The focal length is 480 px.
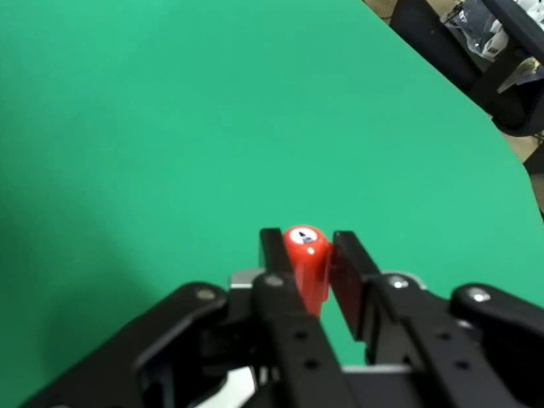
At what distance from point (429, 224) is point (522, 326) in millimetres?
438

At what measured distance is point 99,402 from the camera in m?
0.082

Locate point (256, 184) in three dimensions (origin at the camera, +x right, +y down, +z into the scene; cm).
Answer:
(-1.5, -1.8, 44.7)

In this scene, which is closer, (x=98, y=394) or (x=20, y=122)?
(x=98, y=394)

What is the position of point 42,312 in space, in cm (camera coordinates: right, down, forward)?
(-15.5, 7.3, 31.1)

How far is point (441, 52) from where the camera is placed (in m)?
1.431

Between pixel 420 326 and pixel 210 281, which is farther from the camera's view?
pixel 210 281

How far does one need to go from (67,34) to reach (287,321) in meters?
0.405

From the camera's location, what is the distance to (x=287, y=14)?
58.2 cm

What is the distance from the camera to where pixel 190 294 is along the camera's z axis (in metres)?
0.118

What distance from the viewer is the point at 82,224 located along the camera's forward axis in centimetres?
35.0

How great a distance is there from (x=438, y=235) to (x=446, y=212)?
0.120ft

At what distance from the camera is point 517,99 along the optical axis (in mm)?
1455

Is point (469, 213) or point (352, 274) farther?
point (469, 213)

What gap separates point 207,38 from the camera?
1.635ft

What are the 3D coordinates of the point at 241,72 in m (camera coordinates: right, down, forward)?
(-0.032, -0.137, 0.500)

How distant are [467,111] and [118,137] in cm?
48.1

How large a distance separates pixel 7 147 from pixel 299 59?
1.095 ft

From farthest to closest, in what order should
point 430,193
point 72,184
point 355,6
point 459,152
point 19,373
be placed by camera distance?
1. point 355,6
2. point 459,152
3. point 430,193
4. point 72,184
5. point 19,373

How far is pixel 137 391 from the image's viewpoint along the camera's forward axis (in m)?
0.087

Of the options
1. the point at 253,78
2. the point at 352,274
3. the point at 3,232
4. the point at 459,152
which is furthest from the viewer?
the point at 459,152

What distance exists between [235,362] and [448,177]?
520 millimetres

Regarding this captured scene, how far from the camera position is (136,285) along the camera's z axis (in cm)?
35.1
